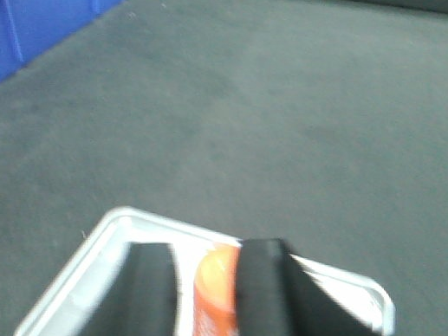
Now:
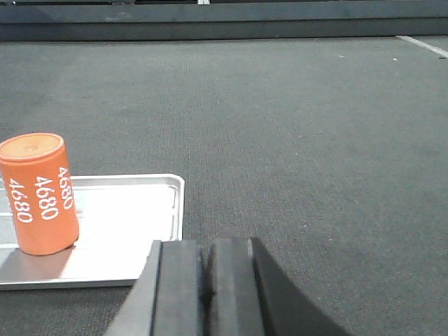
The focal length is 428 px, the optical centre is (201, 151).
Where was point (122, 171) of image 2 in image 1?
[309, 245]
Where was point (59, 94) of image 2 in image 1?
[243, 81]
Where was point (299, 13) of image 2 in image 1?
out of view
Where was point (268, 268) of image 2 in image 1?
on the gripper
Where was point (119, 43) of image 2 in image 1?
[315, 0]
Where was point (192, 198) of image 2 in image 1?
[398, 333]
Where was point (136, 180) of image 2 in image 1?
[328, 276]
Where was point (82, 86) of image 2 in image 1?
[269, 71]
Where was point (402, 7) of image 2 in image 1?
out of view
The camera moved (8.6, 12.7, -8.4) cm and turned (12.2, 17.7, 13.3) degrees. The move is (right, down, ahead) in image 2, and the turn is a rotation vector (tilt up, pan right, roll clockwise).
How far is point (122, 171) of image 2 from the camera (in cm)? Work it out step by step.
In image 1: (309, 245)
Lens distortion: small
Corrected for the turn = (309, 245) rotated by (-12.2, -17.7, -13.3) degrees = (208, 327)
Disparity in y = 327 − 171 = 156 px
Pixels from centre = 327 − 151 = 176 px
Depth = (focal length × move down − pixels from centre × move ahead) / disparity = (428 × 12.7 − 176 × (-8.4)) / 156 = (5435.6 − (-1478.4)) / 156 = 6914 / 156 = 44.3 cm
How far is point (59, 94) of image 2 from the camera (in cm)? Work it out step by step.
In image 1: (243, 81)
Lens distortion: small
Corrected for the turn = (243, 81) rotated by (-12.2, -17.7, -13.3) degrees = (103, 180)
Disparity in y = 180 − 94 = 86 px
Pixels from centre = 180 − 151 = 29 px
Depth = (focal length × move down − pixels from centre × move ahead) / disparity = (428 × 12.7 − 29 × (-8.4)) / 86 = (5435.6 − (-243.6)) / 86 = 5679.2 / 86 = 66.0 cm
